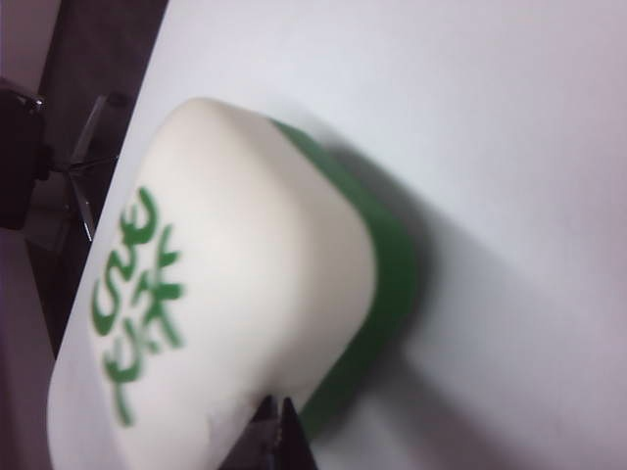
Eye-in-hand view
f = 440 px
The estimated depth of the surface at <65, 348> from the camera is 347mm.
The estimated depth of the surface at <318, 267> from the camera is 98mm.
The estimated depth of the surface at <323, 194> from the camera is 108mm.
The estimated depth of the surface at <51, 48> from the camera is 2366mm.
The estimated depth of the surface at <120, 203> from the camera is 289mm.
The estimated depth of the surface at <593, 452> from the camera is 103mm.
